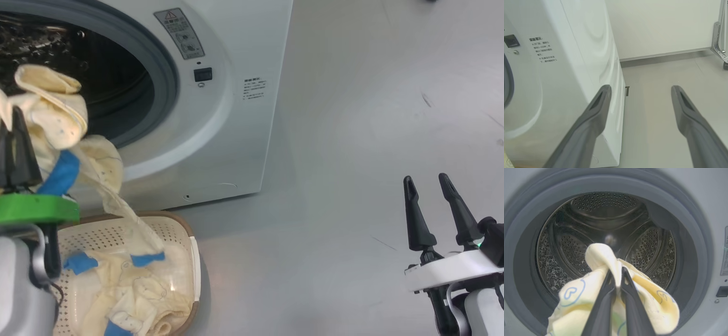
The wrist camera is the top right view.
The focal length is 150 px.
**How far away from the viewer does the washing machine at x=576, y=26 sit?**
12.6 inches.

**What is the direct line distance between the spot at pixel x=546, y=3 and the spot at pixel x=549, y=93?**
6.5 inches.

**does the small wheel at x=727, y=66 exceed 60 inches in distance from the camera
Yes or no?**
No.

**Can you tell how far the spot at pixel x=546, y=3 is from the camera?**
9.1 inches.

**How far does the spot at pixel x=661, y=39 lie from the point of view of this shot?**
36.8 inches.

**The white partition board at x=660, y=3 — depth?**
32.4 inches.

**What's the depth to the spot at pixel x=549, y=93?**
12.6 inches.

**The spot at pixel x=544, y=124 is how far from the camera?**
14.9 inches.

